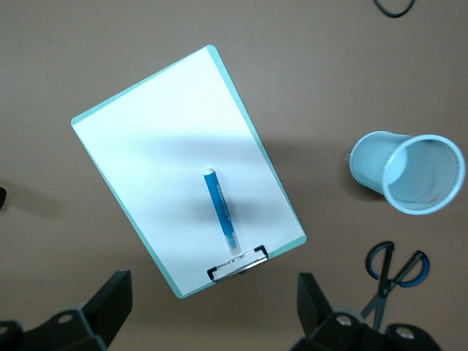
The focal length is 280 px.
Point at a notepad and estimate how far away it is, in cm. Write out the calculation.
Pixel: (180, 123)
Opposite edges: (141, 82), (238, 272)
Size in the image = √((238 − 141)² + (272 − 82)²) = 213 px
Actual size ≈ 30.5 cm
Distance = focal length × actual size / size in the image = 280 × 30.5 / 213 = 40.1 cm
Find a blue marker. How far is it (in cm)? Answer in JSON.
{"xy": [210, 175], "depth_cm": 38.7}
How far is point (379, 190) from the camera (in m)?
0.332
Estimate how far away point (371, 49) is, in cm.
37.0
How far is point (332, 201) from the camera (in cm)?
41.3
